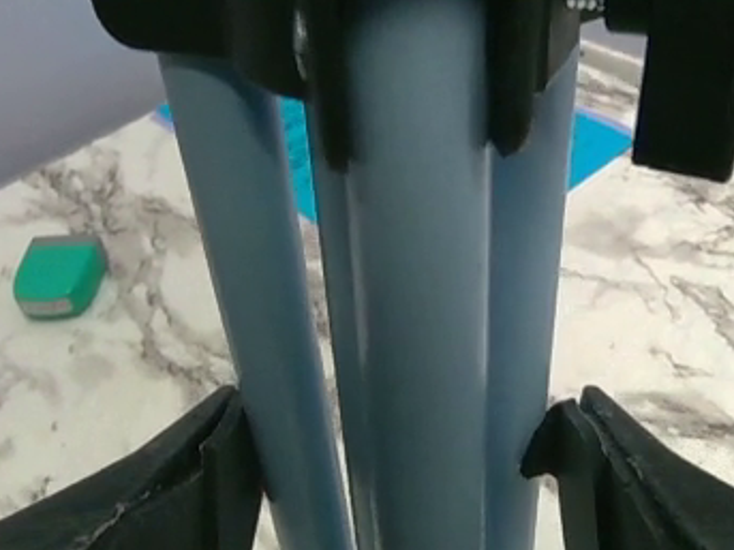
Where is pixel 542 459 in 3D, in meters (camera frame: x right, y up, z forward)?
(0.028, -0.029, 0.130)

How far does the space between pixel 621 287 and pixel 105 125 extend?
1.420ft

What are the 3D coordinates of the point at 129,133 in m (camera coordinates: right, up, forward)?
(-0.174, 0.104, 0.644)

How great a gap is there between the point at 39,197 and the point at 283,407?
0.52 meters

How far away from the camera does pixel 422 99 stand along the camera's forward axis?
0.08 meters

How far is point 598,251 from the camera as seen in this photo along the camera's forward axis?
0.50 metres

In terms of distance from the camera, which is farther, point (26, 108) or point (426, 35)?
point (26, 108)

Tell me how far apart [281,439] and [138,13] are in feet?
0.21

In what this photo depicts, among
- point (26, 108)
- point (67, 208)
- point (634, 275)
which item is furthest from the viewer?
point (26, 108)

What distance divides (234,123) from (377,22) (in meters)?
0.03

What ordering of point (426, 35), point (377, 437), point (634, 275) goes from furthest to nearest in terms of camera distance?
point (634, 275) → point (377, 437) → point (426, 35)

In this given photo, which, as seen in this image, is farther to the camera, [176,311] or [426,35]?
[176,311]

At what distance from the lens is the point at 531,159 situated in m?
0.10

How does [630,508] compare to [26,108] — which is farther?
[26,108]

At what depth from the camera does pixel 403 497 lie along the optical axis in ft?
0.35

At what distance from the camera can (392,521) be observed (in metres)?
0.11

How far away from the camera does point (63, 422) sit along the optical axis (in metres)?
0.45

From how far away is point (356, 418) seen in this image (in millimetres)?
110

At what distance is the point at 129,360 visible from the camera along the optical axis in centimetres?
47.5

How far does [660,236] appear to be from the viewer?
0.50 meters

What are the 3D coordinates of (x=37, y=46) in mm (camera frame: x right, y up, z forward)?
(-235, 164, 630)

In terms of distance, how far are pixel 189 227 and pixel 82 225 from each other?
0.239ft

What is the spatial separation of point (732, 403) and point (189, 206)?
0.36 metres
